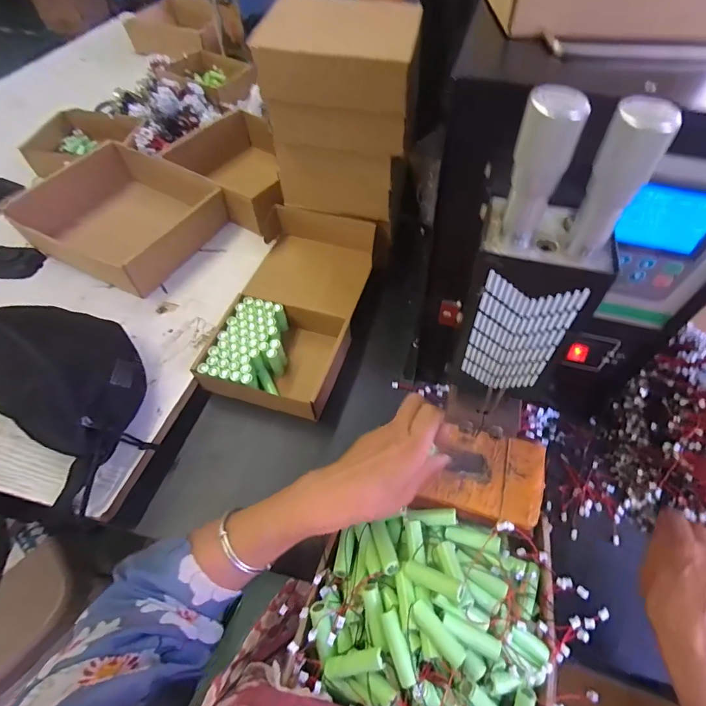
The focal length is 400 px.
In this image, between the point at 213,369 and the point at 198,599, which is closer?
the point at 198,599

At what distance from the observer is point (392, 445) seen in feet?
1.06

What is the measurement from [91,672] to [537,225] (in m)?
0.36

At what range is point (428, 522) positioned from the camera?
1.173 feet

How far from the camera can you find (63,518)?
0.71 meters

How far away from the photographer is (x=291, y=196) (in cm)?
59.7

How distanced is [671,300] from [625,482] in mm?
241

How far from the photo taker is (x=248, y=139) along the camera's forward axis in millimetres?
800

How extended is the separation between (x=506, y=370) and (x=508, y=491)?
0.16 m

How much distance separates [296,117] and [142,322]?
33.7cm

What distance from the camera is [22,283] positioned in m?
0.62

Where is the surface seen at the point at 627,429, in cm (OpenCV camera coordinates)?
(33.6, 9.3, 44.7)

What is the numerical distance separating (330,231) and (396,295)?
137 mm

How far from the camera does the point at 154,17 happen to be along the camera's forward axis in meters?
1.23

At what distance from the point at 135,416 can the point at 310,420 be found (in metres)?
0.19

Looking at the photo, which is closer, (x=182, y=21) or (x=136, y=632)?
(x=136, y=632)

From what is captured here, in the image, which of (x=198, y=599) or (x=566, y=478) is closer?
(x=198, y=599)

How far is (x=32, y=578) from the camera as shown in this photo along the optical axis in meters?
0.68

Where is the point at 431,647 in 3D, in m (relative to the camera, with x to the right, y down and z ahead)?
(0.061, 0.220, 0.294)

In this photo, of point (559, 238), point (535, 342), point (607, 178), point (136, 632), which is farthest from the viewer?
point (136, 632)

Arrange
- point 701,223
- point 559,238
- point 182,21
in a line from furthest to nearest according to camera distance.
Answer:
point 182,21 → point 701,223 → point 559,238

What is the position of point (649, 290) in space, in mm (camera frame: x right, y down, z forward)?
(247, -52, 300)

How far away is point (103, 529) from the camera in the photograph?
28.83 inches
